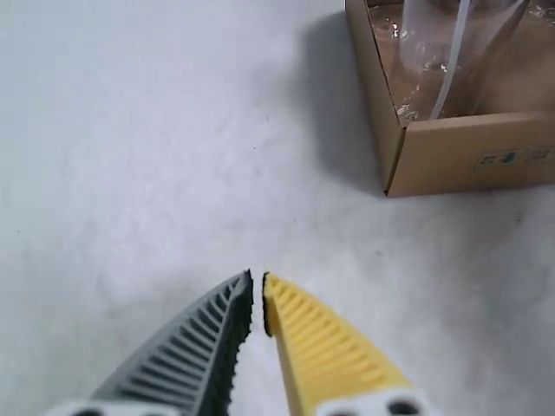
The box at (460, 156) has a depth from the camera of 0.17 m.
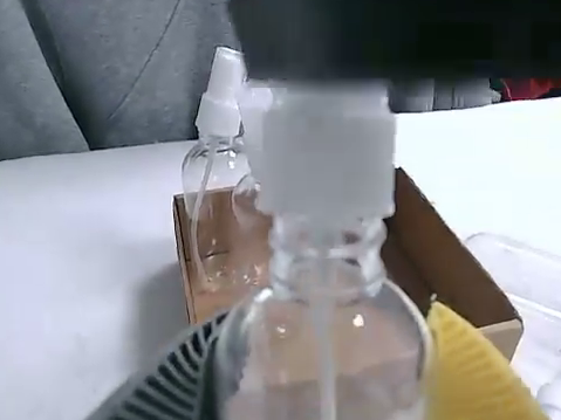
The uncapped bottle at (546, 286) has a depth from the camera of 0.34 m.
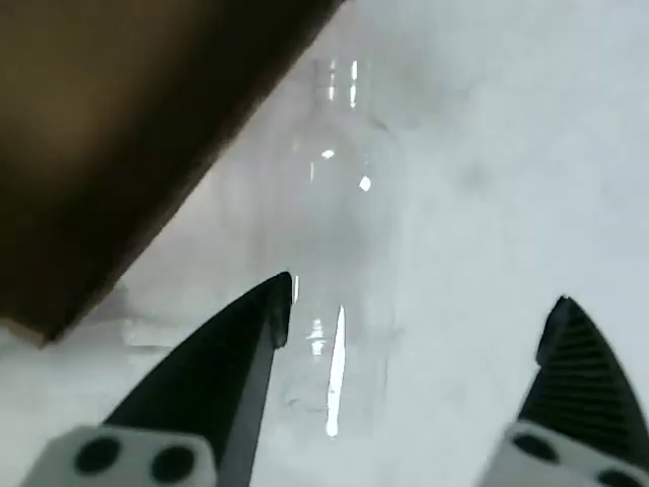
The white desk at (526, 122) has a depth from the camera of 0.16 m.
